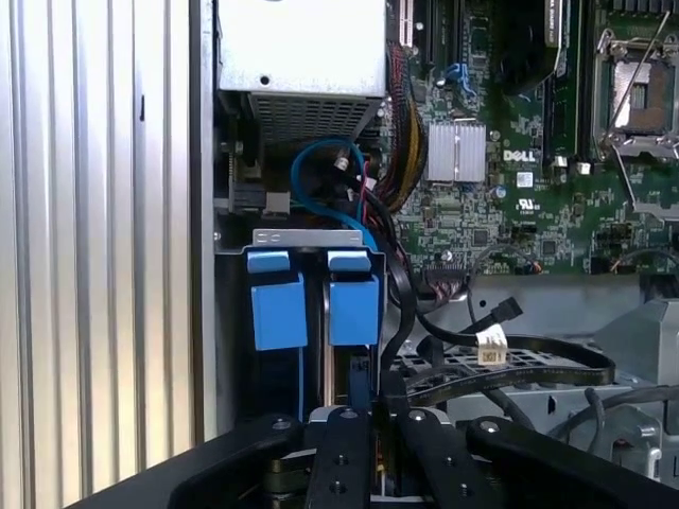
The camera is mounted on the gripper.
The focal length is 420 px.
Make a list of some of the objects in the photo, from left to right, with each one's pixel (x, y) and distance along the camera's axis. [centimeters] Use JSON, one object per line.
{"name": "blue plastic drive caddy", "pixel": [278, 309], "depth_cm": 16.7}
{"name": "blue cable", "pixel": [300, 196], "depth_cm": 23.0}
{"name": "silver metal power supply", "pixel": [309, 69], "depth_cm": 15.5}
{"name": "multicolored wire bundle", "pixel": [408, 150], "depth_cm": 23.4}
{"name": "blue cable", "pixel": [457, 72], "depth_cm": 29.6}
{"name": "black cable connector", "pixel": [509, 309], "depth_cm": 29.4}
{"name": "green motherboard", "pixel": [547, 191], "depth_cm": 32.5}
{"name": "metal CPU socket", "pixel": [633, 103], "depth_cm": 32.8}
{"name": "black flat cable", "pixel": [658, 393], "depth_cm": 21.6}

